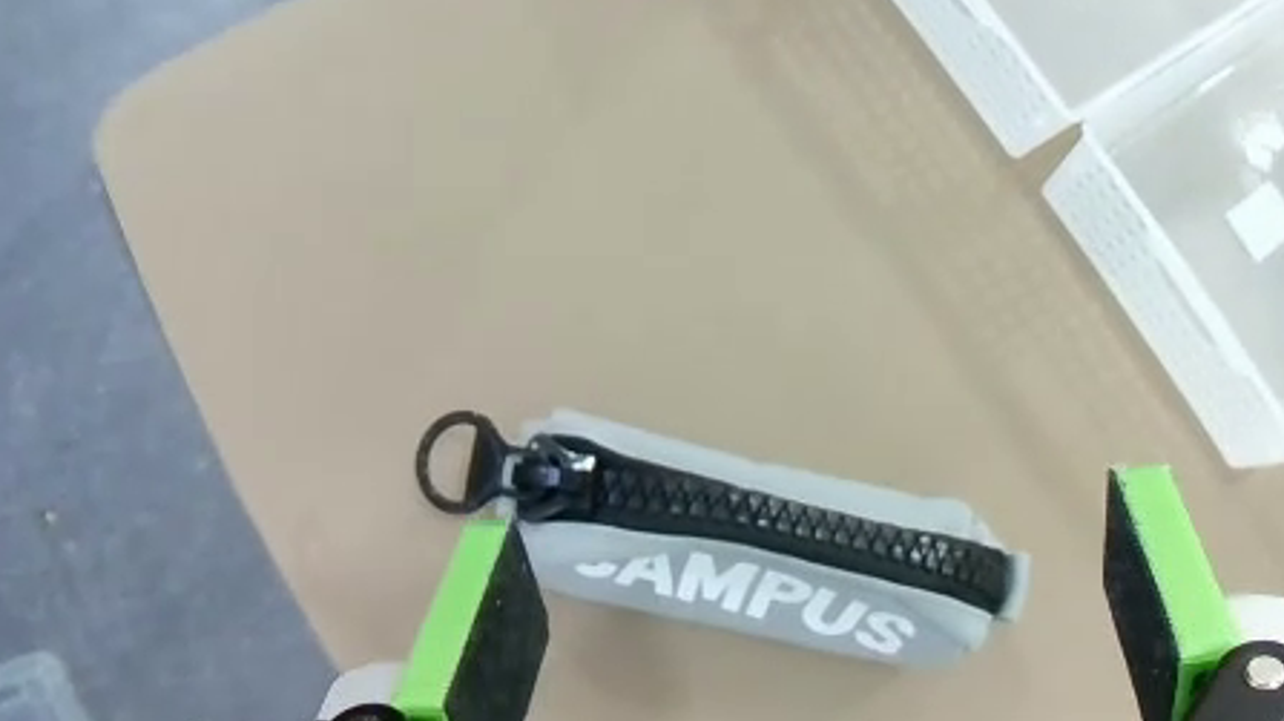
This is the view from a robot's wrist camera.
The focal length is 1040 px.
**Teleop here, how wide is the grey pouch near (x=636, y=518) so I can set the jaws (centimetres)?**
7.5 cm

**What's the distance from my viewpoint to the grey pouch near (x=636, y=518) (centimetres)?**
37.4 cm

